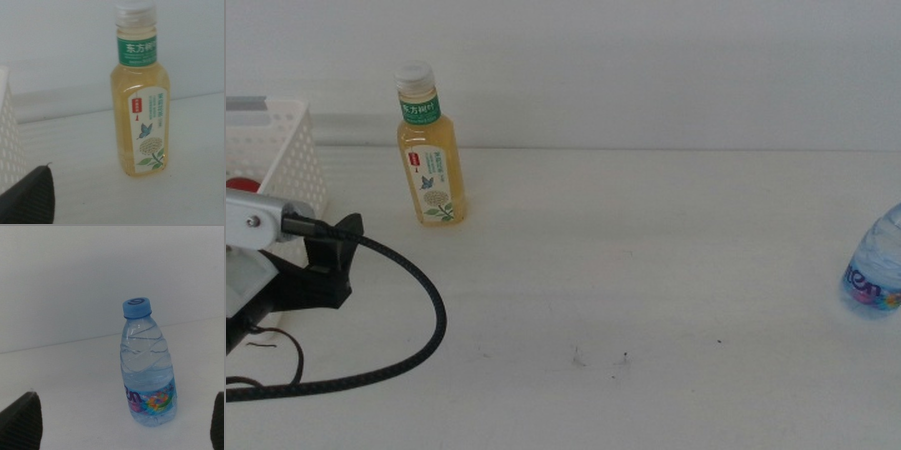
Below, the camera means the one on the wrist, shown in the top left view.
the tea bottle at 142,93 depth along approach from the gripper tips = 17cm.
